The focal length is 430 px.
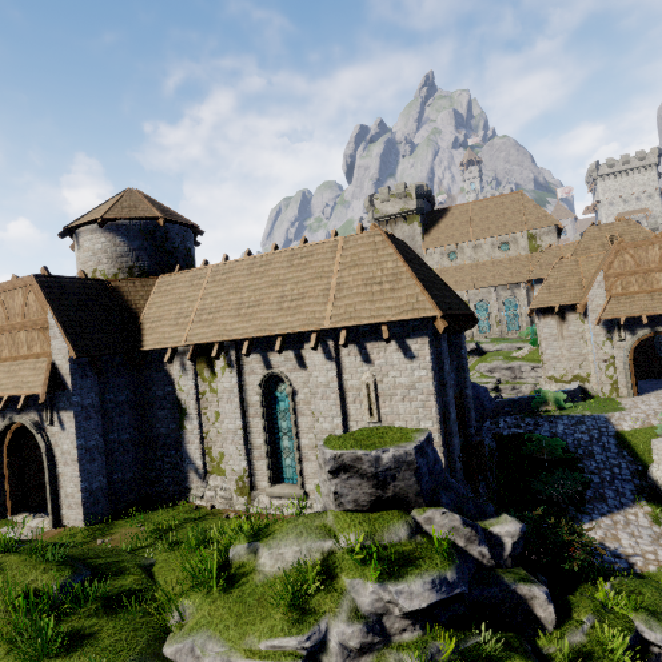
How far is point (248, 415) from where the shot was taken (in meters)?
15.4

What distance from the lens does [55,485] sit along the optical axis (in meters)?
15.4

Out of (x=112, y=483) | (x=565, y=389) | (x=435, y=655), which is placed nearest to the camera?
(x=435, y=655)

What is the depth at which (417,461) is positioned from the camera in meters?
9.79

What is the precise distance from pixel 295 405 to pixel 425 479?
5585mm

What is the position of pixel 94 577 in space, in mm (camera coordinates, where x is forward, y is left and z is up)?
(9892, 5417, -5610)

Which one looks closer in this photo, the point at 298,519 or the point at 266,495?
the point at 298,519

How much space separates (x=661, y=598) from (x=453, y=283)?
137 feet

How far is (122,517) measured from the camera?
1551 cm

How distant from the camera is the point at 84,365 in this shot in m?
15.3

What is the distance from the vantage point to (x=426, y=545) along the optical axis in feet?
30.9

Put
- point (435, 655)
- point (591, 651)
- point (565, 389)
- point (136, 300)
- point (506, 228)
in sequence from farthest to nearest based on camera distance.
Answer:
1. point (506, 228)
2. point (565, 389)
3. point (136, 300)
4. point (591, 651)
5. point (435, 655)

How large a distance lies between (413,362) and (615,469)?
12.1 metres

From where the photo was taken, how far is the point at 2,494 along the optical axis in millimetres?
16781

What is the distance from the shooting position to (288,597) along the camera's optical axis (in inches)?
334

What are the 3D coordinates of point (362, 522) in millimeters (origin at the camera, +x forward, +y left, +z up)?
(9745, -701, -4294)

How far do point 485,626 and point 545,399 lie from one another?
1807cm

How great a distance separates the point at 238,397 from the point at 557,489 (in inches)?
490

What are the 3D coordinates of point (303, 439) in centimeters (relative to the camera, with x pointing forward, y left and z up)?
(1444, 92, -363)

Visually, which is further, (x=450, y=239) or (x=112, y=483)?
(x=450, y=239)

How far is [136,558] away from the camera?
1106 cm

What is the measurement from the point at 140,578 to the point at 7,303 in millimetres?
12420

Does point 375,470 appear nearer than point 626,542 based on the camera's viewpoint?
Yes
